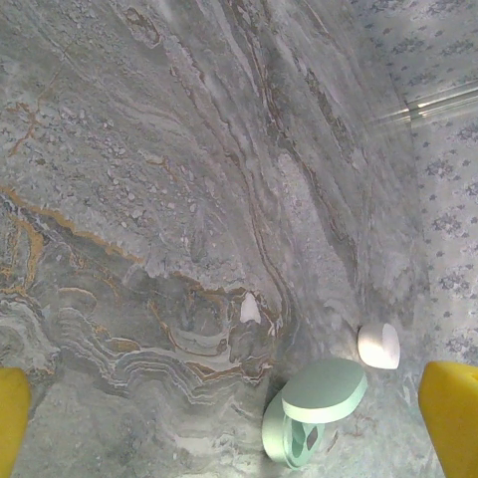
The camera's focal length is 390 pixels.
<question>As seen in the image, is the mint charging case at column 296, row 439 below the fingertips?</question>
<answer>Yes</answer>
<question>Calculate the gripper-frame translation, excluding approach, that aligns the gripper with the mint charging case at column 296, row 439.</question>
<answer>Right by 4.3 centimetres and down by 12.5 centimetres</answer>
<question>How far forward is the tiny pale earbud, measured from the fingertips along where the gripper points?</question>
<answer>Approximately 20.9 centimetres</answer>
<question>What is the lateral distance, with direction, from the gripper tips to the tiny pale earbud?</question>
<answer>Right by 14.4 centimetres</answer>
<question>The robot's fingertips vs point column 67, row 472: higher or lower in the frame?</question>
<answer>Higher</answer>
